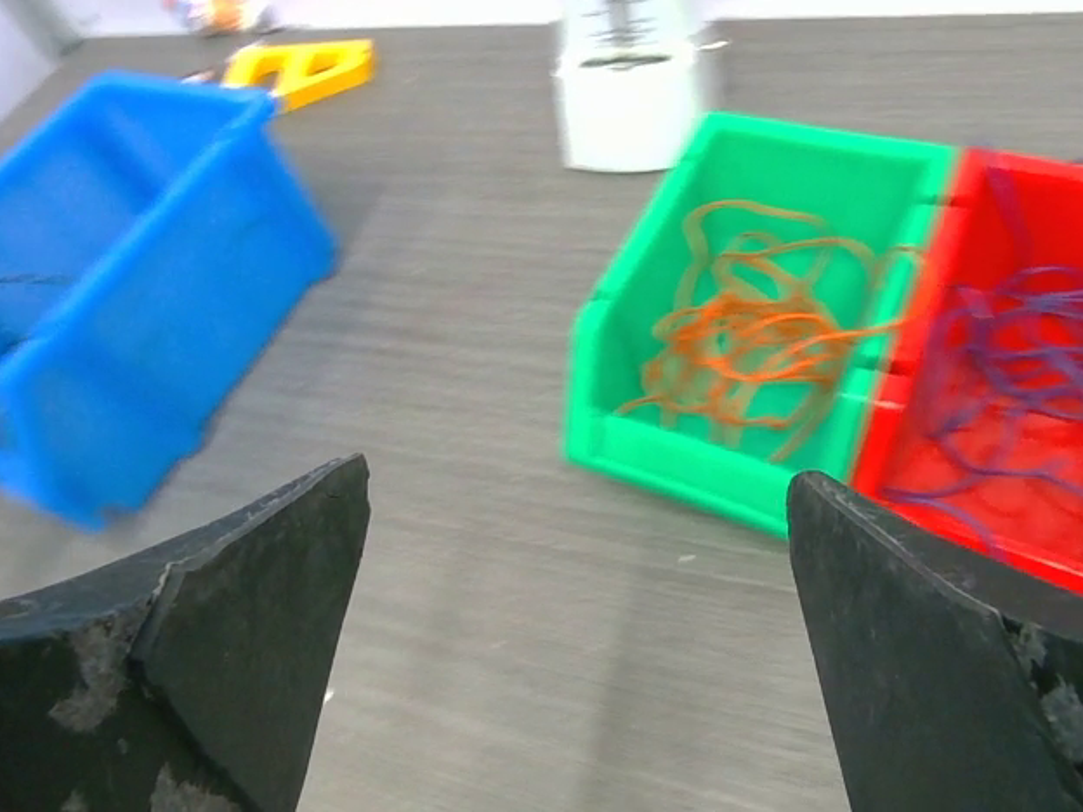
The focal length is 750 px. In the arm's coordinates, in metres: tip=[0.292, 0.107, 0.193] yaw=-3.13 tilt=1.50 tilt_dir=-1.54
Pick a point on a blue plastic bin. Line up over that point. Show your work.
Blue plastic bin: pixel (65, 325)
Spot straight below the gripper: (675, 705)
Error right in the picture ~ -0.249 m
Error up in the picture ~ 0.145 m
Picture right, in the arm's axes = (cos(yaw), sin(yaw)) = (cos(-3.13), sin(-3.13)) = (-1.000, -0.012)
Picture up, in the arm's axes = (-sin(yaw), cos(yaw)) = (0.012, -1.000)
Move = error right * picture right + error up * picture up = -0.249 * (-1.000, -0.012) + 0.145 * (0.012, -1.000) = (0.251, -0.142) m
New position = tip + move = (0.292, 0.107) + (0.251, -0.142) = (0.543, -0.035) m
Length of the move = sqrt(0.251**2 + (-0.142)**2) = 0.288 m
Lined up to begin with (within 0.02 m)? 0.288 >= 0.02, so no
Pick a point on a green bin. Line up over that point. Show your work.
Green bin: pixel (846, 177)
Spot straight below the gripper: (675, 705)
Error right in the picture ~ 0.103 m
Error up in the picture ~ 0.219 m
Picture right, in the arm's axes = (cos(yaw), sin(yaw)) = (cos(-3.13), sin(-3.13)) = (-1.000, -0.012)
Picture up, in the arm's axes = (-sin(yaw), cos(yaw)) = (0.012, -1.000)
Move = error right * picture right + error up * picture up = 0.103 * (-1.000, -0.012) + 0.219 * (0.012, -1.000) = (-0.100, -0.220) m
New position = tip + move = (0.292, 0.107) + (-0.100, -0.220) = (0.192, -0.113) m
Length of the move = sqrt((-0.100)**2 + (-0.220)**2) = 0.242 m
Lined up to begin with (within 0.02 m)? 0.242 >= 0.02, so no
